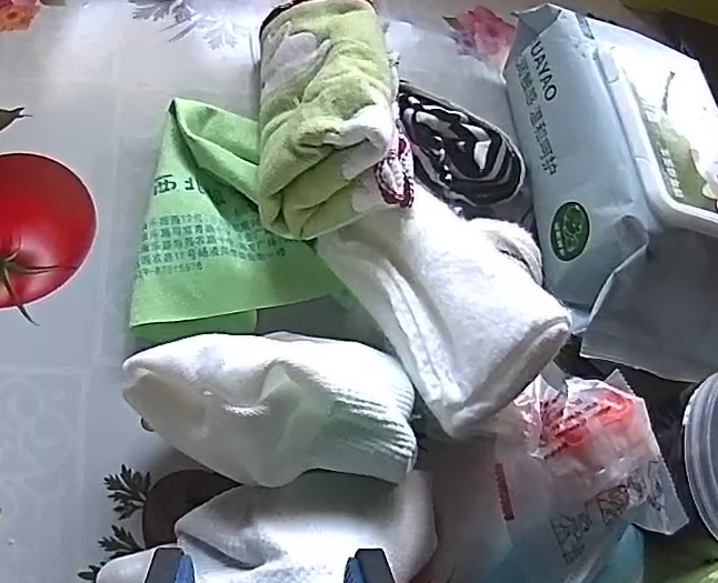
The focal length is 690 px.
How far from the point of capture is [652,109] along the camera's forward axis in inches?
10.40

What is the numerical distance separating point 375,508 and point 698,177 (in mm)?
185

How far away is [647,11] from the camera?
42.7cm

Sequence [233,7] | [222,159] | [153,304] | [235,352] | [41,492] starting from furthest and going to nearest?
[233,7], [222,159], [153,304], [41,492], [235,352]

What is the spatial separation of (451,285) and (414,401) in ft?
0.120

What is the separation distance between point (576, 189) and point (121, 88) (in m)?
0.193

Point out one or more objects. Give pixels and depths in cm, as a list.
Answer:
- white sock (301, 552): 16.5 cm

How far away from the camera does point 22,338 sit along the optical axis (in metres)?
0.218

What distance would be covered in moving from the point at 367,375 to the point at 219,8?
0.213m

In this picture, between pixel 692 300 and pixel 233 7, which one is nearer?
pixel 692 300

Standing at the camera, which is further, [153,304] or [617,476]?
[153,304]

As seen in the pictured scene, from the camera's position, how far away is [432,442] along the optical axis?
0.710ft

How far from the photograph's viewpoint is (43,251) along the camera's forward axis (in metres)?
0.233

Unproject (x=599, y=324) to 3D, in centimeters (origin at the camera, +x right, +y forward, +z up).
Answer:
(9.2, 24.9, -1.0)

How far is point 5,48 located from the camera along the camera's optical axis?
0.267 metres

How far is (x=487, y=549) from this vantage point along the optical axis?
216 mm

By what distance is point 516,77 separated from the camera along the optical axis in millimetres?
315

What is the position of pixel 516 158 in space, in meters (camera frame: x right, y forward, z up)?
(0.070, 0.296, 0.060)
